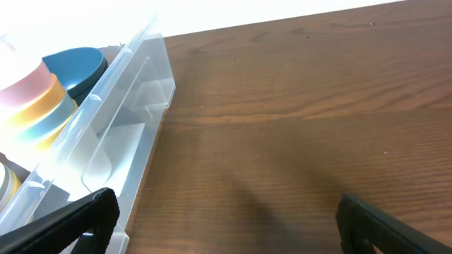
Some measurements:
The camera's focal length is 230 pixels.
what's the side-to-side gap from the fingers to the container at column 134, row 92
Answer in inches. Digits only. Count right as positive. -4.1
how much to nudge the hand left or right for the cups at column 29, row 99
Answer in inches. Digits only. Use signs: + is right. -6.4
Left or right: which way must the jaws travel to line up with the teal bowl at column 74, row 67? left
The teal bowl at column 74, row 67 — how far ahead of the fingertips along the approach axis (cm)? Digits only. 30.4
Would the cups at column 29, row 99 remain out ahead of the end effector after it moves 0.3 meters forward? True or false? false
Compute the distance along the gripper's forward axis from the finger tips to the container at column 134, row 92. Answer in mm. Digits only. 182
